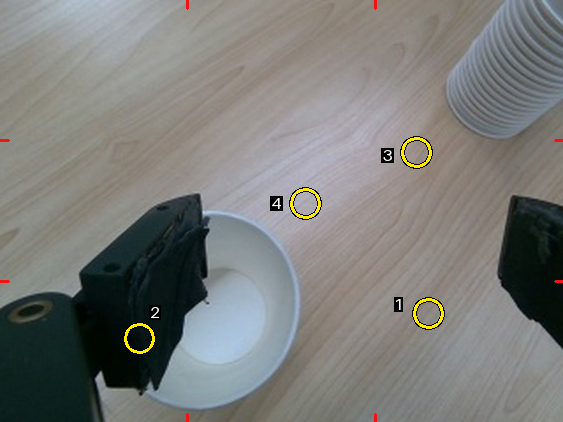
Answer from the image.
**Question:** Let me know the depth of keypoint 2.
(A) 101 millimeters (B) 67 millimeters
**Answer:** (B) 67 millimeters

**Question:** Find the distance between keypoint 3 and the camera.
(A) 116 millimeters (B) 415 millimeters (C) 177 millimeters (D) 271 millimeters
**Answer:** (D) 271 millimeters

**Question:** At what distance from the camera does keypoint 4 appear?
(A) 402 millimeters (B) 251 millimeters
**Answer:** (B) 251 millimeters

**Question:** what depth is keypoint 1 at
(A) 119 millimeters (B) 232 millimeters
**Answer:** (B) 232 millimeters

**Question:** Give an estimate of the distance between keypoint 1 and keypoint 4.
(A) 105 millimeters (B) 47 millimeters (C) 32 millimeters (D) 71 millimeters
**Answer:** (A) 105 millimeters

